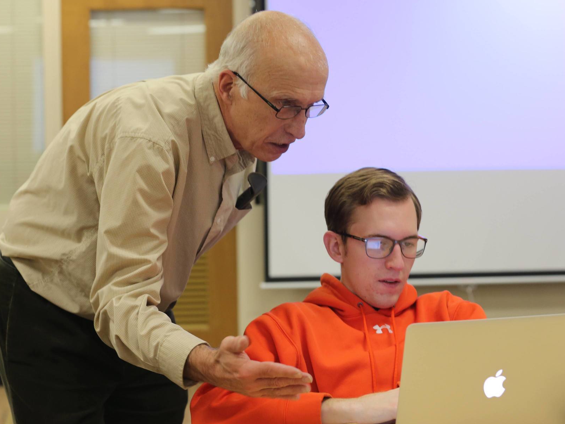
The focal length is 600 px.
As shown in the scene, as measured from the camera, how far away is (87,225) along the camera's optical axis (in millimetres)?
1347

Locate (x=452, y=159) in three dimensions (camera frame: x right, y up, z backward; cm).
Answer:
(93, 29, -334)

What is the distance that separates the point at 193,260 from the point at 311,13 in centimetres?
215

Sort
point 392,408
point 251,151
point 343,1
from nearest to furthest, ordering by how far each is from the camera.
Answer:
point 392,408
point 251,151
point 343,1

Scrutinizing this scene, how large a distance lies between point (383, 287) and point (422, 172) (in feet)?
6.52

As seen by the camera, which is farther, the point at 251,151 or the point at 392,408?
the point at 251,151

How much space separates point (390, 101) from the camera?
3292 millimetres

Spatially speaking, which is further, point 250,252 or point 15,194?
point 250,252

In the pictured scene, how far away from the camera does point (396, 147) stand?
130 inches

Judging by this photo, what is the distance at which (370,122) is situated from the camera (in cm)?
328

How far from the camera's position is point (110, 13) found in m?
3.49

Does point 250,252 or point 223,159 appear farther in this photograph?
point 250,252

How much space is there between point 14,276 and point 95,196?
289 millimetres

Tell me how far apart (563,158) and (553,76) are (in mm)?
462

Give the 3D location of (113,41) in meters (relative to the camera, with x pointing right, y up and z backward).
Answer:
(-0.99, 1.00, -3.50)

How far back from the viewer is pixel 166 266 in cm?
141

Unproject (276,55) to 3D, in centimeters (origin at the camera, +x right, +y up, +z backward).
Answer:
(-1, 32, -124)

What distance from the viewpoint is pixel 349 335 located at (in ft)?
4.69

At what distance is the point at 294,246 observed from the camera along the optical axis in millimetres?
3340

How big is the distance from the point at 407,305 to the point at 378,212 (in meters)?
0.24

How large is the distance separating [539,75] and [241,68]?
2.64 meters

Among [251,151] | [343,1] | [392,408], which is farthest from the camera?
[343,1]

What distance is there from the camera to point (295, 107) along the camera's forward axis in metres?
1.29
